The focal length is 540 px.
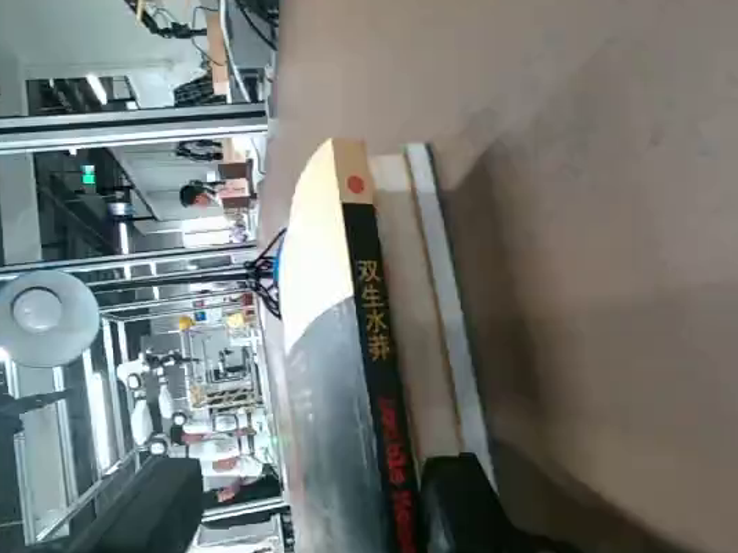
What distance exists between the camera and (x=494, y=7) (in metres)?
0.161

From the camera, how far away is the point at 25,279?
0.595 meters

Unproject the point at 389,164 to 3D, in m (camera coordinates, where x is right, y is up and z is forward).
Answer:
(0.008, 0.045, 0.216)

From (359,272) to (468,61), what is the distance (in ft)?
0.273

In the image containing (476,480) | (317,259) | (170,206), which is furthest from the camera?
(170,206)

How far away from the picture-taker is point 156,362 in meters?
3.176

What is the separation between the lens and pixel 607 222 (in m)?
0.123

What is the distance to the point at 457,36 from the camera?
0.613 feet

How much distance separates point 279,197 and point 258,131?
0.119 m

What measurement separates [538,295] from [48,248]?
241.10 inches

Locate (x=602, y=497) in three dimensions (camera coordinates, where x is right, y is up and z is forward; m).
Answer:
(0.059, -0.056, 0.135)

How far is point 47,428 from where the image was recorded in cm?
409.0

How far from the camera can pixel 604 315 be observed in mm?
127

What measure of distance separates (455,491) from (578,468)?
4.4 centimetres

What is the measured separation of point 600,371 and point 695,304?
0.113 feet

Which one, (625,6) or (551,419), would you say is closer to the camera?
(625,6)

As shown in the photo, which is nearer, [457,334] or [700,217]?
[700,217]

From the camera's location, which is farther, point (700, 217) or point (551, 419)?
point (551, 419)

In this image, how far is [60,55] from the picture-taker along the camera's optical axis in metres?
5.275

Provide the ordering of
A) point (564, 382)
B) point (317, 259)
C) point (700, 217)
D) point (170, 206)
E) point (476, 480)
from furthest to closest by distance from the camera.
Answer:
point (170, 206)
point (317, 259)
point (564, 382)
point (476, 480)
point (700, 217)

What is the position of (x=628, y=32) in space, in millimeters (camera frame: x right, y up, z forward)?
(53, 50, 112)

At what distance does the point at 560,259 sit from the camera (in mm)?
142

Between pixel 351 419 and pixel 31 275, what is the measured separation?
0.585 metres
